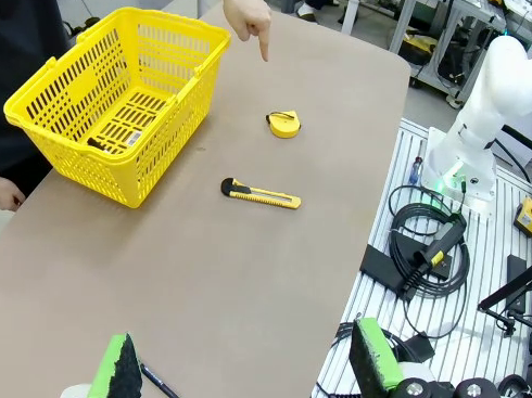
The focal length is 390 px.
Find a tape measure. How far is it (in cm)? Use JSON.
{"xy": [283, 123], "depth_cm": 77.2}
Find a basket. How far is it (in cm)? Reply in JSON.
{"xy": [124, 100], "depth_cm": 81.0}
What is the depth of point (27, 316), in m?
0.57
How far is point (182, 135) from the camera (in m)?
0.70
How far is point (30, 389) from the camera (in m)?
0.51
